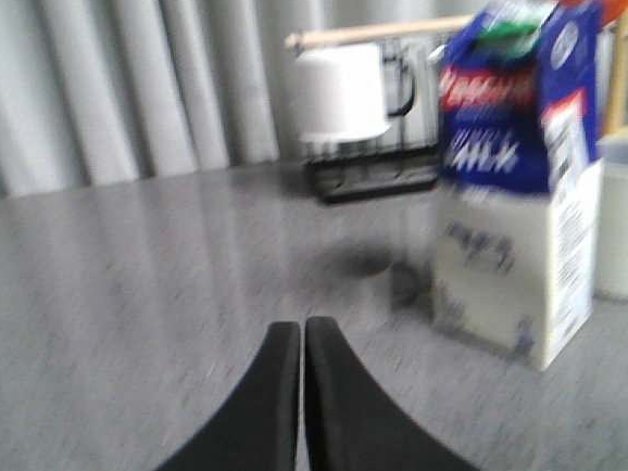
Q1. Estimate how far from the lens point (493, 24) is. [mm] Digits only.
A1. 280

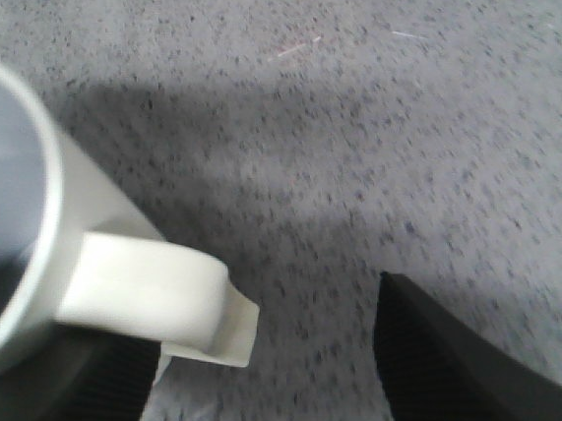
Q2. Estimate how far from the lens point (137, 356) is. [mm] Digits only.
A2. 94

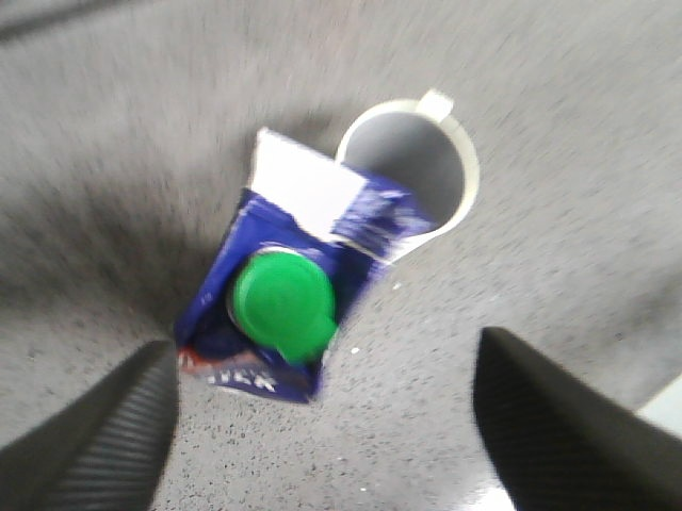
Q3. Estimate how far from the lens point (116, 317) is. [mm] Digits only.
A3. 350

